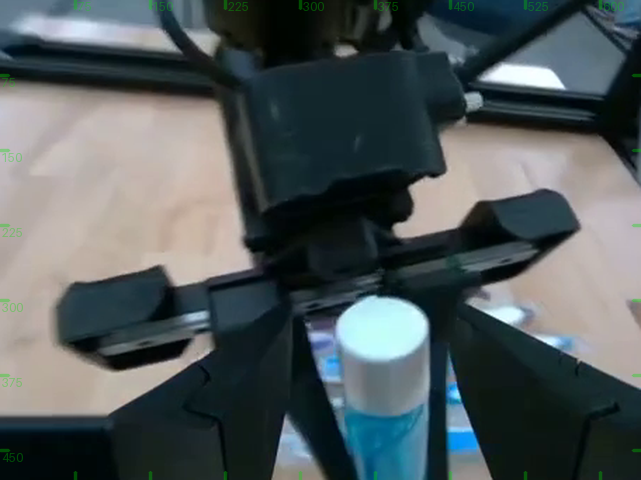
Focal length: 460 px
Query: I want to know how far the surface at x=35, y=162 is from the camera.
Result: 0.407 m
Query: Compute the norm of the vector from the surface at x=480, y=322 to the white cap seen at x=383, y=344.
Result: 0.026 m
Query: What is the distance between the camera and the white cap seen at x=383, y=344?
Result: 0.110 m
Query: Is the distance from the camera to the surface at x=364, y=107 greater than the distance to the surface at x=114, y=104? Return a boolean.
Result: false
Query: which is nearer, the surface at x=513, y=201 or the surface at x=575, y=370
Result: the surface at x=575, y=370
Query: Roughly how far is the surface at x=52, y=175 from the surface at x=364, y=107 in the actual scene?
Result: 0.372 m
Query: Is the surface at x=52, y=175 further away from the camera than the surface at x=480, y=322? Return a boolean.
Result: true
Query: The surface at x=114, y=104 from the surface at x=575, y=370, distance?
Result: 0.514 m
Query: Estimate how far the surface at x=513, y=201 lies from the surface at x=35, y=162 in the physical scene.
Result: 0.408 m
